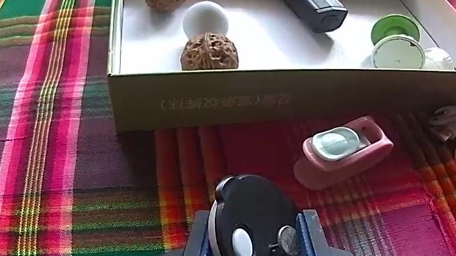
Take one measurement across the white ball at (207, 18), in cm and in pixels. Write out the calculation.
Physical span ~ 2.4 cm
Opposite edges: (182, 21), (226, 16)
Span in pixels = sqrt((226 - 182)**2 + (21 - 16)**2) = 44 px
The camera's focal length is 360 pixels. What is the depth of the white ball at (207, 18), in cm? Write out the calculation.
Distance from the camera = focal length * physical span / span in pixels = 360 * 2.4 / 44 = 19.6 cm
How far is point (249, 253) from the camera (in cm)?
10.3
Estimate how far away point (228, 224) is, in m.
0.104
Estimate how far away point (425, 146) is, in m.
0.188
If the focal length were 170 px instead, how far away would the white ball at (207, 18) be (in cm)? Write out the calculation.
Distance from the camera = focal length * physical span / span in pixels = 170 * 2.4 / 44 = 9.3 cm
